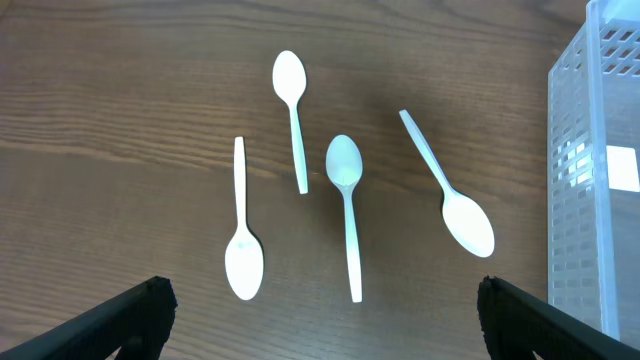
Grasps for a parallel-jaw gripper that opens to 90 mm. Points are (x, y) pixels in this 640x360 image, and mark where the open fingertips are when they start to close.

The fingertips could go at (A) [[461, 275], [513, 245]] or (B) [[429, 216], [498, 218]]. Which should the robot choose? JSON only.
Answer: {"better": "B", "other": "slips"}

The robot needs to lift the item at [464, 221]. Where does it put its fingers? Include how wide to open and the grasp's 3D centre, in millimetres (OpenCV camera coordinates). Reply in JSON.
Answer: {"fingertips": [[435, 230], [487, 205]], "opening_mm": 56, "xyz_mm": [132, 35, 307]}

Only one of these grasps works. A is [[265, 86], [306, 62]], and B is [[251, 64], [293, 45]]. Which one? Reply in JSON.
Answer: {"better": "A", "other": "misses"}

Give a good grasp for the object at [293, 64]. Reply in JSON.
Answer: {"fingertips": [[265, 81], [315, 78]]}

